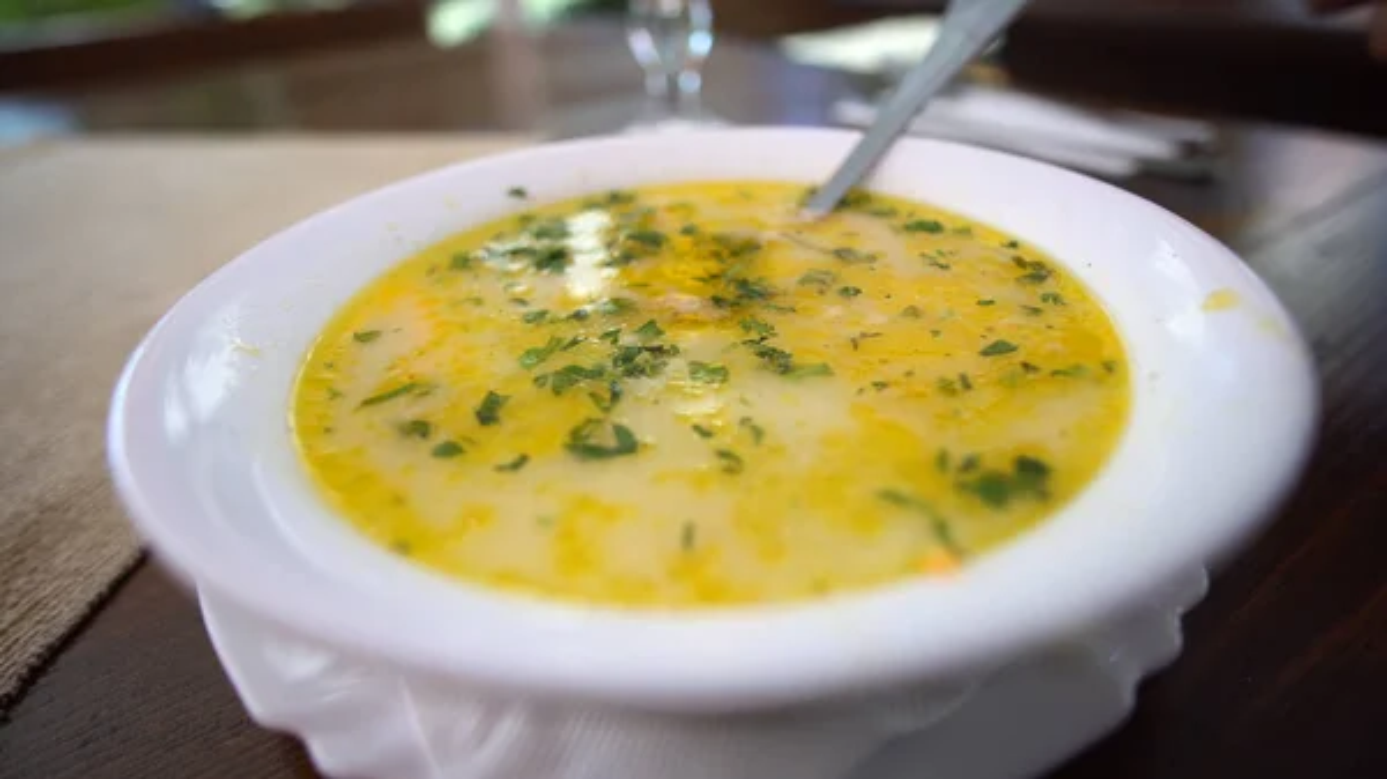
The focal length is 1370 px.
Taking depth into account, what's the distance between the green herb flake @ 1011,484 and the yellow broth @ 708,398? A rough figure will do. Say it as you would aloud.
=> Seven centimetres.
Depth estimate for the green herb flake @ 1011,484, please. A rough figure will do. Say it as you would aloud.
=> Twenty-six centimetres.
What's the span of the yellow broth along its longest direction? A rough figure will do. Say it as you would aloud.
=> Nineteen centimetres.
Estimate the camera's range to the yellow broth. A rough figure will do. Say it as you would aloud.
=> Thirty centimetres.
